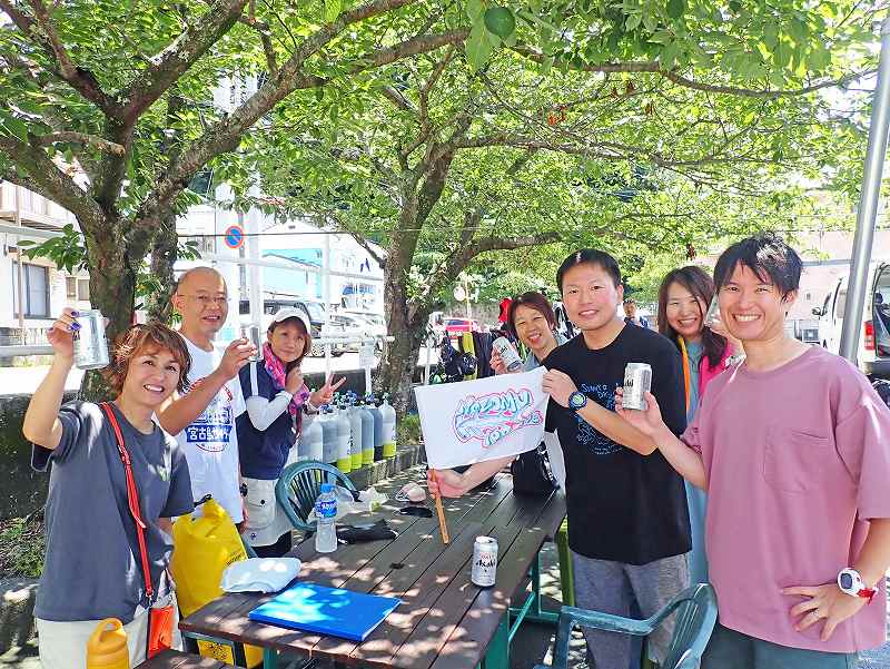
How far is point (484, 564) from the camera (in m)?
2.76
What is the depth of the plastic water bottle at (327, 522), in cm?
318.0
